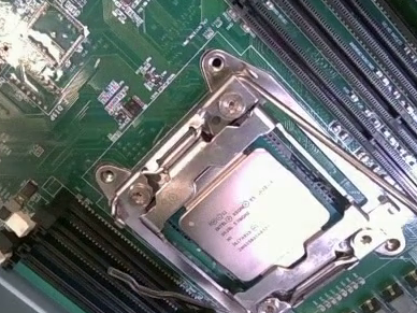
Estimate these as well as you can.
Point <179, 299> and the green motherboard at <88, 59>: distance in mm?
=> approx. 101 mm
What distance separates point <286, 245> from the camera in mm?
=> approx. 158 mm
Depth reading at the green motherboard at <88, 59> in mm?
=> approx. 143 mm
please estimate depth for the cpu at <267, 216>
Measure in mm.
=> approx. 154 mm
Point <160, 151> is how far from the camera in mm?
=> approx. 149 mm
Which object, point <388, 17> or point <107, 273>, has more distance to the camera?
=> point <107, 273>
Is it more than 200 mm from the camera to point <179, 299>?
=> no
